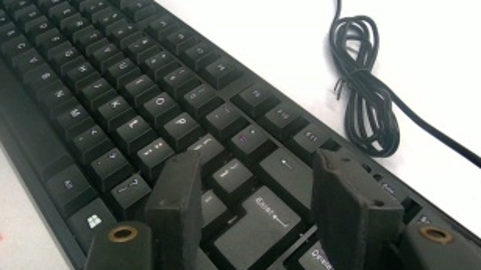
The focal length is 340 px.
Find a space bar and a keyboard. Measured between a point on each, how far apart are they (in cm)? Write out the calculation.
Space bar: pixel (42, 147), depth ≈ 16.5 cm
Keyboard: pixel (110, 92), depth ≈ 18.3 cm
Difference across the image ≈ 4.0 cm
Depth difference = 18.3 - 16.5 = 1.8 cm
Total distance = √(difference across the image² + depth difference²) = √(4.0² + 1.8²) = 4.4 cm
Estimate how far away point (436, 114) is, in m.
0.196
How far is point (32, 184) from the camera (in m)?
0.157
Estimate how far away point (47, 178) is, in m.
0.156
